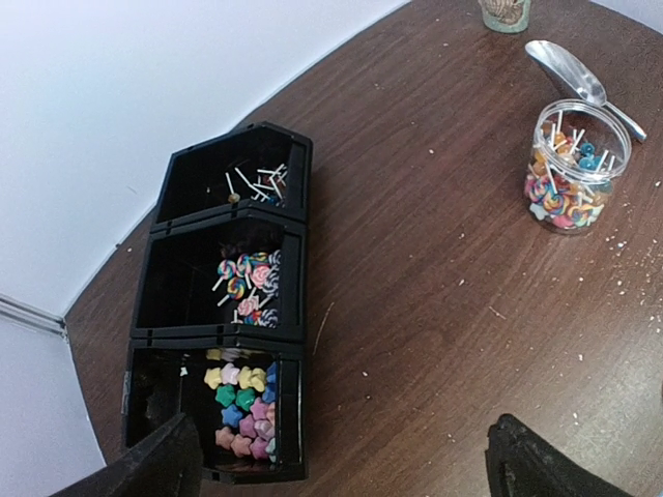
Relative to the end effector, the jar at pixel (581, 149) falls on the right.
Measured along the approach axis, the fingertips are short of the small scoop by 31.6 cm.
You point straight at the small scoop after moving 25.4 cm to the right and 16.7 cm up.
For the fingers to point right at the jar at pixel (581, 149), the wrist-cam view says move up.
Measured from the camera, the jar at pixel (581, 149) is 25.4 cm away.
